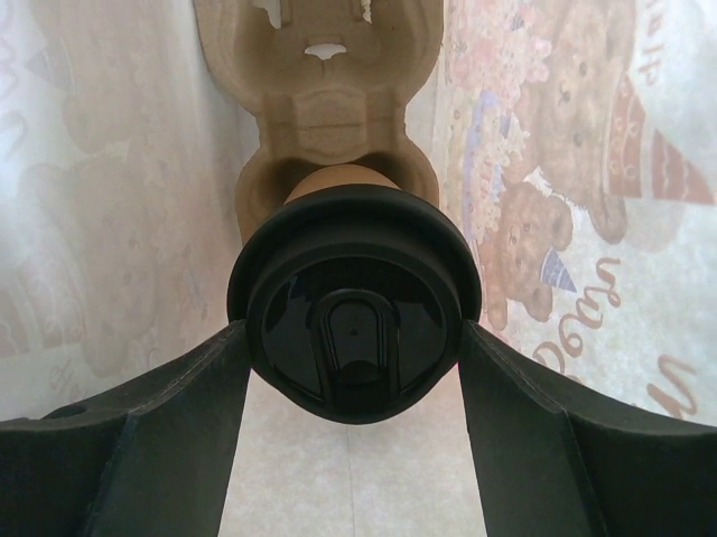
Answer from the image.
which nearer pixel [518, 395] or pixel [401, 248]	pixel [518, 395]
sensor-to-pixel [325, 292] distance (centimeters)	13.4
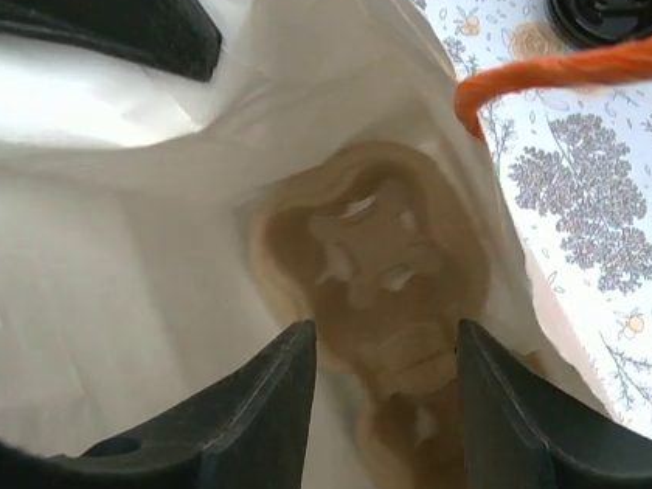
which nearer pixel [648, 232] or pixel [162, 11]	pixel [162, 11]
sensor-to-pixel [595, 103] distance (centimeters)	42.0
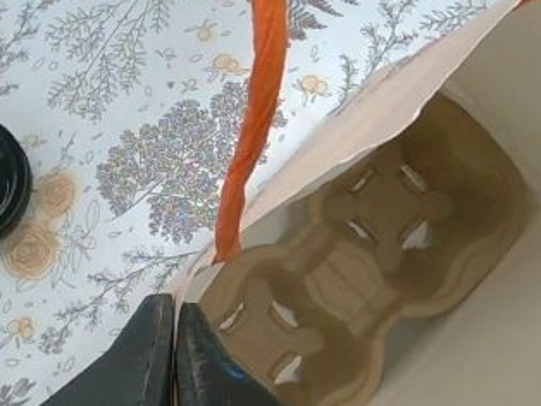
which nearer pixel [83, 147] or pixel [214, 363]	pixel [214, 363]
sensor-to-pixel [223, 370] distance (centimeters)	9.7
